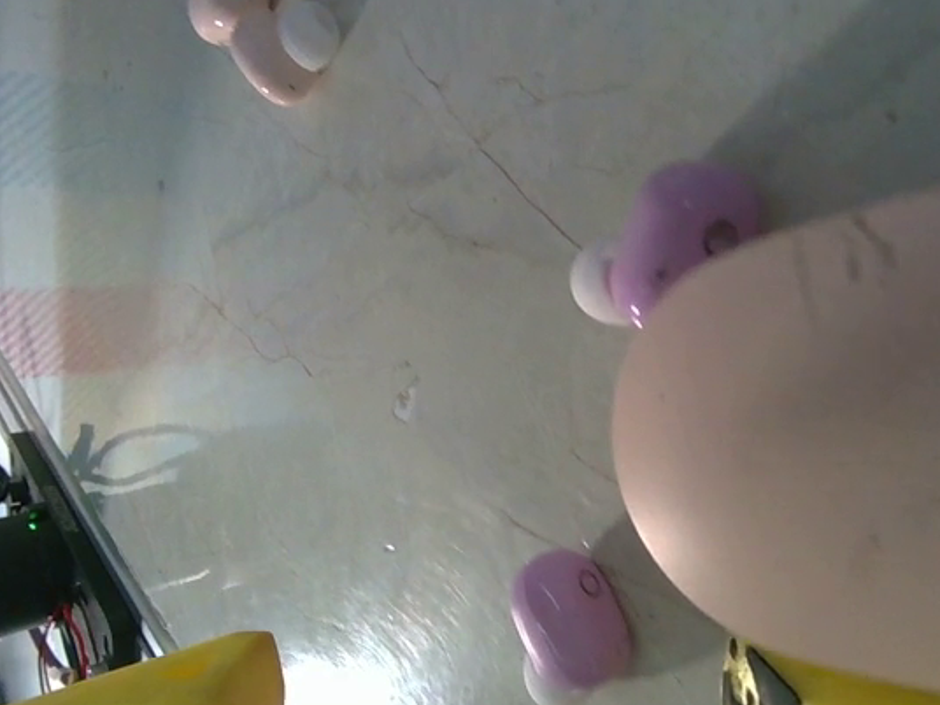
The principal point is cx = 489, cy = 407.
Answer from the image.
In cm, what are the coordinates of the pink earbuds in a camera-aligned frame (x right, y up, z backward) whose origin is the gripper's fingertip point?
[-4.8, 11.1, -4.7]
